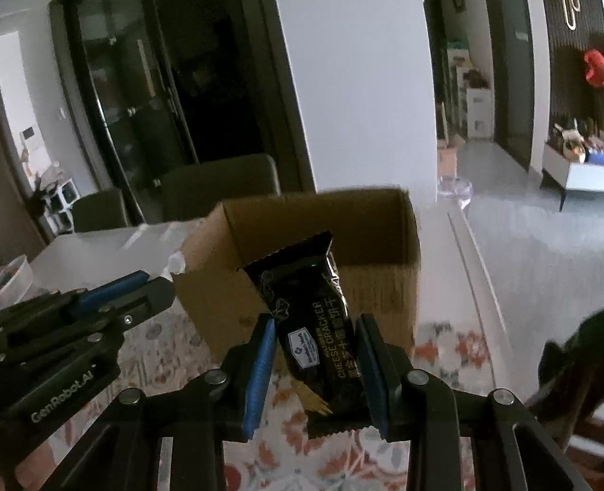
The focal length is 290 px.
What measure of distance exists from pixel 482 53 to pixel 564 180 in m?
2.04

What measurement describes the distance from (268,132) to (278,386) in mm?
1414

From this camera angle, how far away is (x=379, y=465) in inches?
8.23

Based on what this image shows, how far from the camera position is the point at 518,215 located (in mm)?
1566

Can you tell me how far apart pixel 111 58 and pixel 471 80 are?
11.501 feet

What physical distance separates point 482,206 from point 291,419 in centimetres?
196.8

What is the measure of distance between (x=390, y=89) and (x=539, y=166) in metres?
1.69

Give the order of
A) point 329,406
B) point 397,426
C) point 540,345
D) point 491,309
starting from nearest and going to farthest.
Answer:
point 397,426
point 329,406
point 491,309
point 540,345

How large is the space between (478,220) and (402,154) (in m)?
0.81

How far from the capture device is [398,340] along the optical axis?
239 mm

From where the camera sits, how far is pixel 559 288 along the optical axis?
1050 mm

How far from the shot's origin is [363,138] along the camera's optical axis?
122.3 cm

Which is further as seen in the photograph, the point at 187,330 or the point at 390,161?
the point at 390,161

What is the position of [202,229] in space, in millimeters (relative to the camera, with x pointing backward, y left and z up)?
(-329, 116, 18)

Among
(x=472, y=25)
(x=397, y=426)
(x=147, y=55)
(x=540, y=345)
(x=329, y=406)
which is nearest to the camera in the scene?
(x=397, y=426)

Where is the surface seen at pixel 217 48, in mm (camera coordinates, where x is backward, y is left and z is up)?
(-1245, 454, 1020)

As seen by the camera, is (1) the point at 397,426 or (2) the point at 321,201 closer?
(1) the point at 397,426

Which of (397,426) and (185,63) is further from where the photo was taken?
(185,63)

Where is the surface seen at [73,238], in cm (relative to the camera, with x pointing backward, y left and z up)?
(-85.6, 85.3, 2.3)

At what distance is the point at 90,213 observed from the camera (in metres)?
0.85

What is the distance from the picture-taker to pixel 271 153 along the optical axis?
5.101 ft

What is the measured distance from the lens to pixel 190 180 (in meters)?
0.73

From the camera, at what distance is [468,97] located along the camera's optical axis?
8.328ft
